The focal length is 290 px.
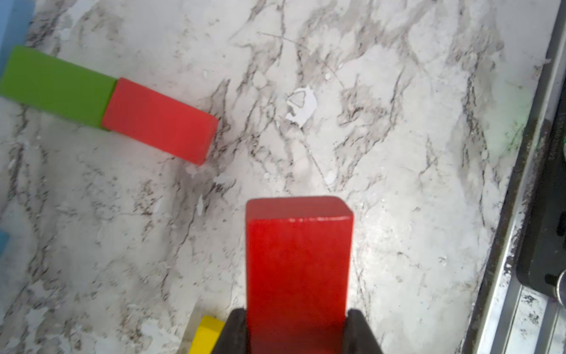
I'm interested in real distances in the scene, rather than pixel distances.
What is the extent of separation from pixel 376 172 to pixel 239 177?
0.10 metres

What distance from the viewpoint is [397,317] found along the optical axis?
0.20 metres

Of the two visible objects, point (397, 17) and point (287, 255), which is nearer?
point (287, 255)

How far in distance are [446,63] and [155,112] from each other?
202mm

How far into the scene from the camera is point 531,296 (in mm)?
203

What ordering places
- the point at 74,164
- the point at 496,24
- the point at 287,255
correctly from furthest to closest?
the point at 496,24, the point at 74,164, the point at 287,255

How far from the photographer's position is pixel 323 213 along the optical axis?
78 millimetres

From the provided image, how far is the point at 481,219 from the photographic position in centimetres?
20.4

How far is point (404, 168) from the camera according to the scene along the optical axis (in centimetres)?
20.1

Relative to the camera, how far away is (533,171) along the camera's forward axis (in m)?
0.20

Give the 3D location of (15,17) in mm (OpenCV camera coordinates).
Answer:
(-160, -90, 171)

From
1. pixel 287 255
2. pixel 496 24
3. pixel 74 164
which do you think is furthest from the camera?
pixel 496 24

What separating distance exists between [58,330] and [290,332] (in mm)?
179

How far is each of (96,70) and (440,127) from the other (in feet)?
0.78

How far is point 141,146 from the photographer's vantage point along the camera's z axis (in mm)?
188

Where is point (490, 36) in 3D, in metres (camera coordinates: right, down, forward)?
(0.156, -0.099, 0.205)

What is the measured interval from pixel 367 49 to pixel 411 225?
0.12 metres

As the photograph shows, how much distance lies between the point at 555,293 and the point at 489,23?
0.605ft

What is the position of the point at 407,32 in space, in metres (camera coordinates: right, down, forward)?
(0.091, -0.099, 0.201)

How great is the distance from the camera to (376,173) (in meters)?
0.20

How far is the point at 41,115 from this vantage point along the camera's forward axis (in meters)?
0.18

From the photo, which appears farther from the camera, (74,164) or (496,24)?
(496,24)
